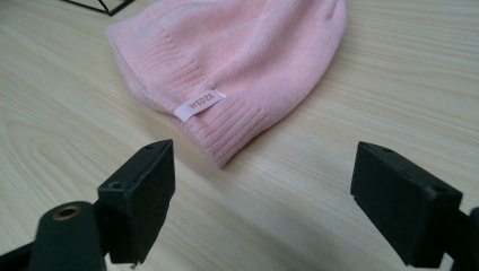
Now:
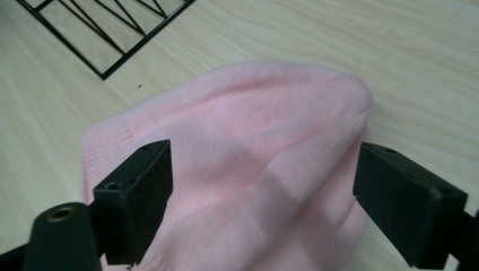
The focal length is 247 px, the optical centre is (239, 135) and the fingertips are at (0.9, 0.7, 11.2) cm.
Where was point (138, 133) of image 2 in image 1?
[156, 15]
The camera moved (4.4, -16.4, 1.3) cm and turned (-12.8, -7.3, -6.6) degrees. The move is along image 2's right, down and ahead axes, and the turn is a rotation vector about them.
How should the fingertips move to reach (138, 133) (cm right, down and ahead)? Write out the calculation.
Match in image 1: (156, 15)
Lens distortion: small
Without the rotation = (156, 15) rotated by (12.8, 7.3, 6.6) degrees = (199, -66)
Parallax in y = -66 - 133 = -199 px
Pixels from centre = -66 - 135 = -201 px
Depth = (focal length * move down - pixels from centre * move ahead) / parallax = (247 * (-16.4) - (-201) * 1.3) / (-199) = (-4050.8 - (-261.3)) / (-199) = -3789.5 / (-199) = 19.0 cm
Right of the camera = (x - centre x) * depth / focal length = (138 - 239) * 19.0 / 247 = -7.8 cm
Down from the camera = (y - centre y) * depth / focal length = (133 - 135) * 19.0 / 247 = -0.2 cm
From the fingertips = (right, down, depth) - fingertips = (-7.8, -0.2, 19.0) - (0.9, 0.7, 11.2) = (-8.7, -0.9, 7.8) cm
Between the fingers? no
